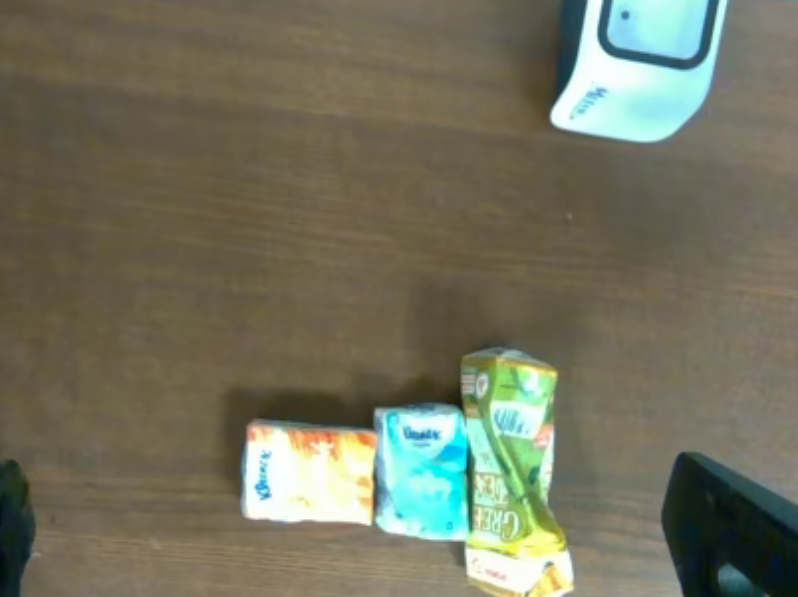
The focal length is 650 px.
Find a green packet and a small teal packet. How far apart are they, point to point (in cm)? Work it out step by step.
Green packet: pixel (517, 544), depth ≈ 34.9 cm
Small teal packet: pixel (423, 445), depth ≈ 36.9 cm
Offset in the image plane ≈ 6.9 cm
Depth offset = 36.9 − 34.9 = 2.0 cm
Straight-line distance = √(offset in the image plane² + depth offset²) = √(6.9² + 2.0²) = 7.2 cm
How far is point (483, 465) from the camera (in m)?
0.367
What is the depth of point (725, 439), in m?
0.422
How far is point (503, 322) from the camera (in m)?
0.425
